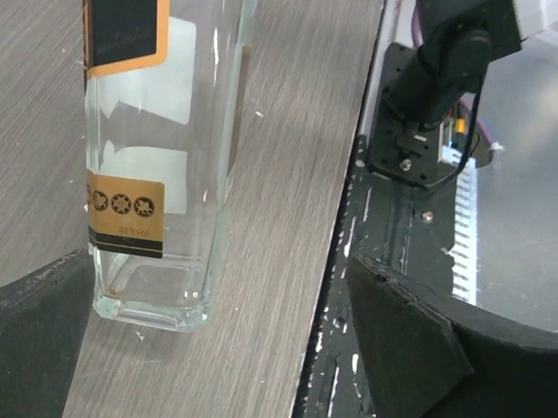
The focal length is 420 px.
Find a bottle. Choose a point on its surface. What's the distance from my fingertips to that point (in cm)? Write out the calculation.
Where the fingertips would meet: at (219, 261), depth: about 14.9 cm
Bottle: at (167, 32), depth: about 15.8 cm
Ahead = object depth - fingertip depth = 15.8 - 14.9 = 0.9 cm
Right of the fingertips: about -2.0 cm
Down from the fingertips: about -8.5 cm
Total distance = sqrt(ahead^2 + right^2 + down^2) = sqrt(0.9^2 + (-2.0)^2 + (-8.5)^2) = 8.8 cm
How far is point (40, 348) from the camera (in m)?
0.107
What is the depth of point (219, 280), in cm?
31.9
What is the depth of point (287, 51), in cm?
46.5
